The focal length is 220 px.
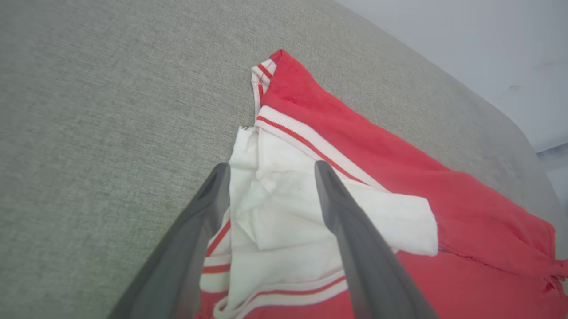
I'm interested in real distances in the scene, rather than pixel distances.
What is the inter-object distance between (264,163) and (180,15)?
151 millimetres

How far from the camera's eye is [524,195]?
0.322 metres

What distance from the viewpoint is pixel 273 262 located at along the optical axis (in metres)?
0.127

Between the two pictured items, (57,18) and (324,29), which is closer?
(57,18)

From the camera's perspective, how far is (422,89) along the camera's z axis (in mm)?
314

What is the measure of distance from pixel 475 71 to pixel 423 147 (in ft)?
2.009

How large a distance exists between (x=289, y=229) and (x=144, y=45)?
168 millimetres

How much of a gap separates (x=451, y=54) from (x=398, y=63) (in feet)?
1.416

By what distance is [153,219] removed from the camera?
0.120 metres

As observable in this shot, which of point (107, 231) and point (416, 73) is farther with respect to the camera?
point (416, 73)

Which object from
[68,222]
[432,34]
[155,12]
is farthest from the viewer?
[432,34]

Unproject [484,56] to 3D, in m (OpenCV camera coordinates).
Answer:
(0.567, -0.268, 0.583)

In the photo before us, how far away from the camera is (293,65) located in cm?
20.1

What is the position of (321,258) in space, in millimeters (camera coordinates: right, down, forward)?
(24, 67, 135)

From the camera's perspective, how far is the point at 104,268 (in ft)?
0.341

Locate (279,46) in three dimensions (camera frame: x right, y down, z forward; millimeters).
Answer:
(-3, -107, 219)

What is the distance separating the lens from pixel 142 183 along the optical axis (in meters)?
0.123

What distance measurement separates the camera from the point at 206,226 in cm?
7.4

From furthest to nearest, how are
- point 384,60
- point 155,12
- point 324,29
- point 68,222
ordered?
point 384,60
point 324,29
point 155,12
point 68,222

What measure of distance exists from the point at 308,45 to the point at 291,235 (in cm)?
20.2

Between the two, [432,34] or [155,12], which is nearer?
[155,12]

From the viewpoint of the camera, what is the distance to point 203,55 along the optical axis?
17.6 cm

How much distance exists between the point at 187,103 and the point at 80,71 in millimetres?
67
